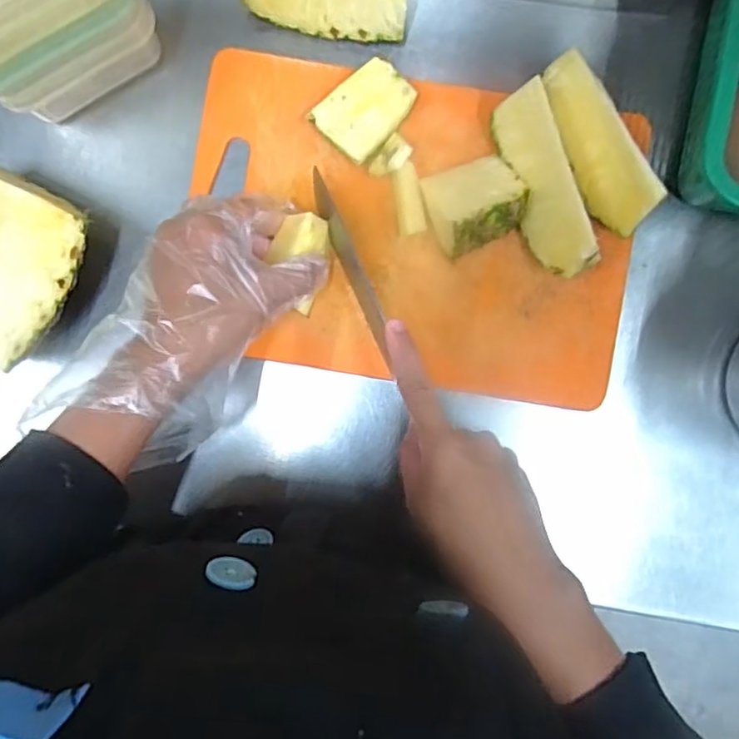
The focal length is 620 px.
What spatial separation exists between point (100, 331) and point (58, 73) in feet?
0.54

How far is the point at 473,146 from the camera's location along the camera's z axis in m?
0.41

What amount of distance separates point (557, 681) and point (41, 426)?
11.02 inches

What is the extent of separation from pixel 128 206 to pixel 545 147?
0.28 metres

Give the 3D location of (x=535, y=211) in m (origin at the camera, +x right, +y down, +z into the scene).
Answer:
(0.105, -0.099, 0.391)

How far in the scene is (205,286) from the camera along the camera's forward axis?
32.8 centimetres

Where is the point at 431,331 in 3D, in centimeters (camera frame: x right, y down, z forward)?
(4.2, -2.6, 41.9)

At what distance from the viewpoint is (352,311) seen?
0.41 m

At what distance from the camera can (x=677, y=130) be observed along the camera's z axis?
16.16 inches

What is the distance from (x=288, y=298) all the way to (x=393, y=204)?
0.11m

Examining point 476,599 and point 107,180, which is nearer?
point 476,599

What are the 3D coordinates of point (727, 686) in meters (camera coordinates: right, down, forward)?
(0.736, 0.650, 1.273)

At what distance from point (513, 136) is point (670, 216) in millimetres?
125

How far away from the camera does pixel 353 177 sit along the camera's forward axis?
0.41m

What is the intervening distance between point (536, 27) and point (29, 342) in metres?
0.38

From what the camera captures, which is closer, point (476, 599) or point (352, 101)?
point (476, 599)

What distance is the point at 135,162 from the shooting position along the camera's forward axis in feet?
1.38

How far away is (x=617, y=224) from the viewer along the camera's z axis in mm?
390

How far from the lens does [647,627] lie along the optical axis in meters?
1.23

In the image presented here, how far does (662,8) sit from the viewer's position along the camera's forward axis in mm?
408

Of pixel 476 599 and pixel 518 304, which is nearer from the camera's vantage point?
pixel 476 599
